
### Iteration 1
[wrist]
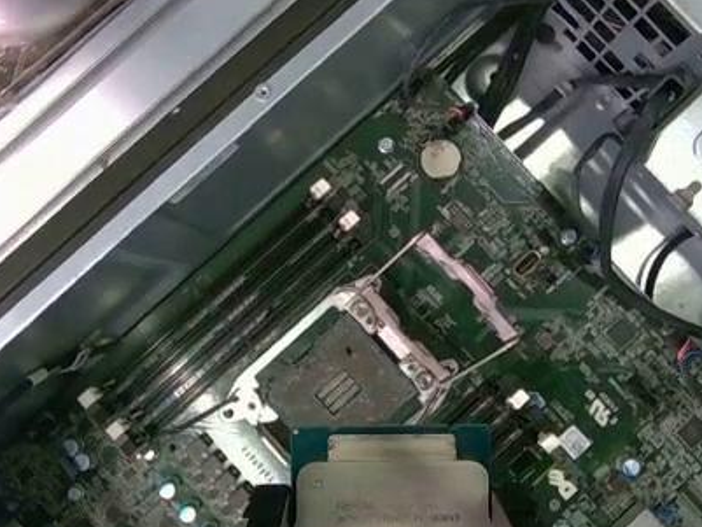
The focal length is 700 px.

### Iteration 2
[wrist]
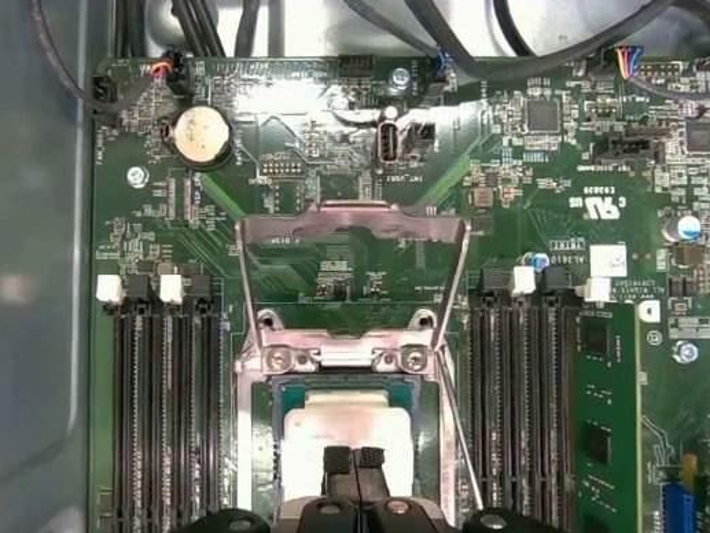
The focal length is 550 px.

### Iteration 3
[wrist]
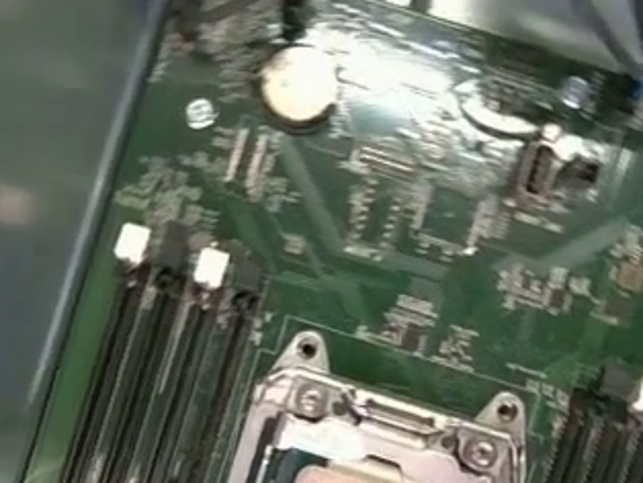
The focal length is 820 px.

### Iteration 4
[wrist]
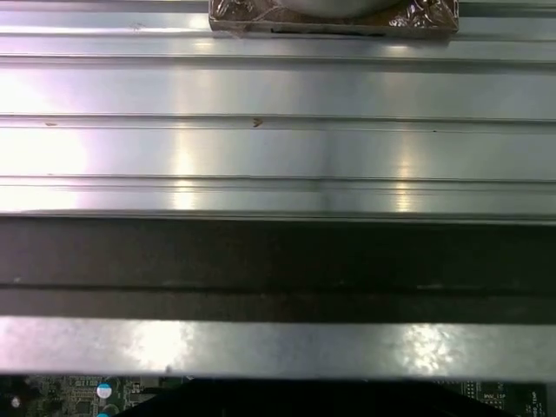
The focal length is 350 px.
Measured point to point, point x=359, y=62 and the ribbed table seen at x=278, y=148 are 8 centimetres apart.
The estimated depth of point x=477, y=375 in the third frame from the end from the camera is 19 centimetres.
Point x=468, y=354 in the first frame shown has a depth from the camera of 34 centimetres.
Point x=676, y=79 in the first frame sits 28 centimetres from the camera.
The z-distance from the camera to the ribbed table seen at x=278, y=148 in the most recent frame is 22 centimetres.
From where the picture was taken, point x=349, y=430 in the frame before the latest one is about 21 centimetres away.
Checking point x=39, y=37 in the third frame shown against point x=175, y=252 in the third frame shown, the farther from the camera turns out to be point x=175, y=252 in the third frame shown.
